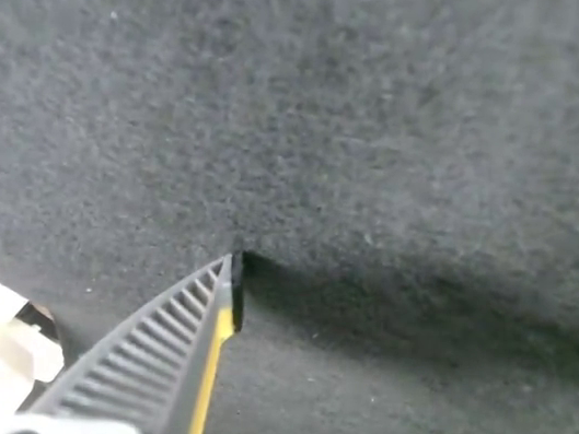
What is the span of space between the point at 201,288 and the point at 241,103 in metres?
0.045

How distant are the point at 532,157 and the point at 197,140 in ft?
0.253

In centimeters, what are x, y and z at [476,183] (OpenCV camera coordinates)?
(4.0, -0.7, 10.9)

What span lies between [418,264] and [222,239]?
0.056 metres

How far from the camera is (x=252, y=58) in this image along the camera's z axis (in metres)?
0.108

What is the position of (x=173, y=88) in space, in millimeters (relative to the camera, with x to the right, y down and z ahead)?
(-29, -32, 120)

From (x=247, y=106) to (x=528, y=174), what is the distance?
0.203 feet

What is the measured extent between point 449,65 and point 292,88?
33 millimetres

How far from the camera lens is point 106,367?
9.0 centimetres

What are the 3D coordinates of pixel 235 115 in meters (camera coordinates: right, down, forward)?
(-0.013, -0.025, 0.119)

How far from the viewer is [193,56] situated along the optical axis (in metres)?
0.113

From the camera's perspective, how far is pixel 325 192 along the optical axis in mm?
124

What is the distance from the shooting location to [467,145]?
104mm

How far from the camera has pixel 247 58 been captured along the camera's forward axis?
0.356 ft

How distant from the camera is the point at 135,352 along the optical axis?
0.308ft

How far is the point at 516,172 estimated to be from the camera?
0.341ft

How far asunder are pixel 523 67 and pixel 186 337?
8.2cm

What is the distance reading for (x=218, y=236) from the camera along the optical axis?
0.148 m
